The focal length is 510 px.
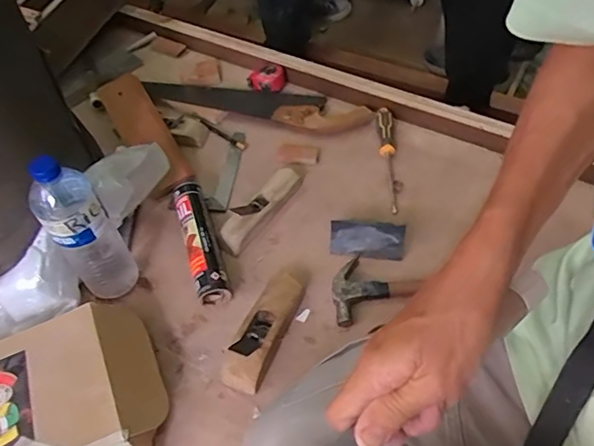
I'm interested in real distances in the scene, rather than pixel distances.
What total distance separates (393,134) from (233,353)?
52.9 cm

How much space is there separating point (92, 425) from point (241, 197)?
0.423 m

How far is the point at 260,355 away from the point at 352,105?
55.7cm

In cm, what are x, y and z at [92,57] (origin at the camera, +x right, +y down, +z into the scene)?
(-45.7, -37.0, 114.1)

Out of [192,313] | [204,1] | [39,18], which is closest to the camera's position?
[192,313]

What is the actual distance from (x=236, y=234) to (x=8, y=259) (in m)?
0.322

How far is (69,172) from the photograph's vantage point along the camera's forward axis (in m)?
0.645

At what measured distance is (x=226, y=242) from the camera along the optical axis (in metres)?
0.825

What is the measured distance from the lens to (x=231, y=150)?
38.91 inches

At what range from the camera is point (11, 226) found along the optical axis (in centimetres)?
65.2

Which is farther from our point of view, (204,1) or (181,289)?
(204,1)

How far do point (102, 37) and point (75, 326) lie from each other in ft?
2.539

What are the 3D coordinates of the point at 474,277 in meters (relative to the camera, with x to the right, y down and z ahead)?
(0.104, 0.032, 0.300)

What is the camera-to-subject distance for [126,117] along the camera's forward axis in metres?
0.993

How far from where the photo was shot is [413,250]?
2.664ft

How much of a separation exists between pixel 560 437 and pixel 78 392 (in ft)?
1.718

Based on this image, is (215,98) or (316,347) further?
(215,98)

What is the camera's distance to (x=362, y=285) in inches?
30.05

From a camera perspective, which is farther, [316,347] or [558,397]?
[316,347]

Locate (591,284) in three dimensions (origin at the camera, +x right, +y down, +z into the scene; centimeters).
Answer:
(23.0, 4.8, 40.0)

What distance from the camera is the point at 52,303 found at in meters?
0.694

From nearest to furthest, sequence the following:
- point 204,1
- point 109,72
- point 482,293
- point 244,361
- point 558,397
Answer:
point 482,293
point 558,397
point 244,361
point 109,72
point 204,1

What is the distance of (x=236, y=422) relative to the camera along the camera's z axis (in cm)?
66.5
